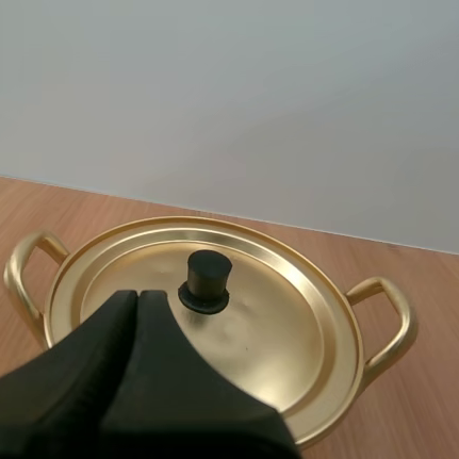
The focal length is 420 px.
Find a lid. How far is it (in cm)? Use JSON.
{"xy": [285, 342], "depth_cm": 21.5}
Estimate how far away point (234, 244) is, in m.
0.285
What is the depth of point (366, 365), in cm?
21.0
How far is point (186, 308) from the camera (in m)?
0.218
